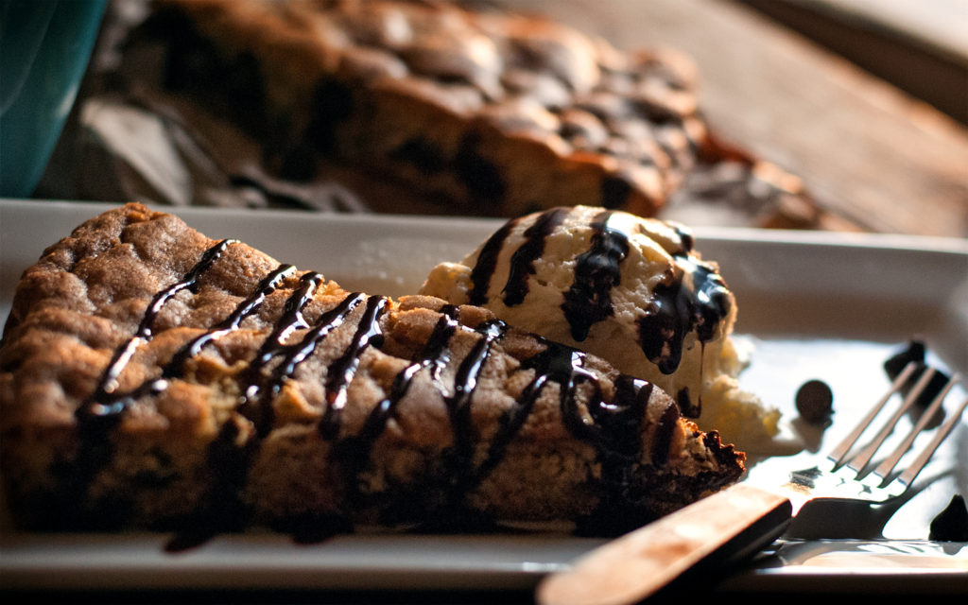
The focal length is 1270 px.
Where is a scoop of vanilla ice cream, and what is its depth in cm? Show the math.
Pixel: (620, 305)
Endpoints: (490, 238), (777, 412)
Span in pixels = sqrt((777 - 490)^2 + (412 - 238)^2) = 336 px
True span ≈ 6.4 cm
Distance = focal length * true span / span in pixels = 1270 * 6.4 / 336 = 24.2 cm
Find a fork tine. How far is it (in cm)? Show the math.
Pixel: (915, 431)
Endpoints: (880, 476), (959, 373)
Span in pixels = sqrt((959 - 880)^2 + (476 - 373)^2) = 130 px
True span ≈ 2.4 cm
Distance = focal length * true span / span in pixels = 1270 * 2.4 / 130 = 23.4 cm
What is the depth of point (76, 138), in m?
0.317
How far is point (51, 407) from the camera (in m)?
0.195
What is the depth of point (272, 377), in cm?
20.7
